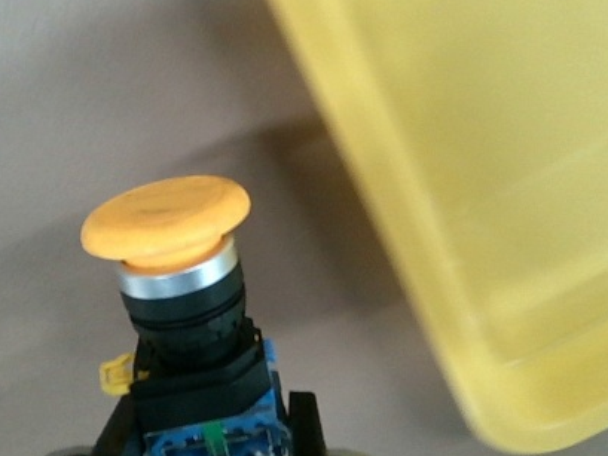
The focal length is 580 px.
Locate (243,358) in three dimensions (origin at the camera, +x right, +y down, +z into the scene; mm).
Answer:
(-15, 31, 136)

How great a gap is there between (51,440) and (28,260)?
0.08 meters

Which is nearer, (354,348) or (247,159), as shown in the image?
(247,159)

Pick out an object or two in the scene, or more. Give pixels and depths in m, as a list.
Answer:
- yellow tray (495, 153): 0.216 m
- yellow-capped button (171, 245): 0.120 m

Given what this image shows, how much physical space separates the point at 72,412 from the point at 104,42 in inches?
5.55

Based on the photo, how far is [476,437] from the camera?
0.27m

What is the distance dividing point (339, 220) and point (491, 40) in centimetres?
8.1

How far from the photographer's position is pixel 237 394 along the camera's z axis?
0.13m

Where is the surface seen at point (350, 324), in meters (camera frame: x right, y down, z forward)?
(0.018, 0.038, 0.231)

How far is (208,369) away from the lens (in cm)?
13.2

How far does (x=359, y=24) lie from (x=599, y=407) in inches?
7.01

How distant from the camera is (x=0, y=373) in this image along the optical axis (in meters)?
0.21

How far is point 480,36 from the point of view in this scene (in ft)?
0.65

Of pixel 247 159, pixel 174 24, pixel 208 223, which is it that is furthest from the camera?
pixel 247 159

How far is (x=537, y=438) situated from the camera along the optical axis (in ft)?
0.77

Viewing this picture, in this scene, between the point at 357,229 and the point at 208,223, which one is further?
the point at 357,229

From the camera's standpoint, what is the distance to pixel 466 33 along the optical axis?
19.6 centimetres

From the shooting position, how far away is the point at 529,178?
0.732 feet
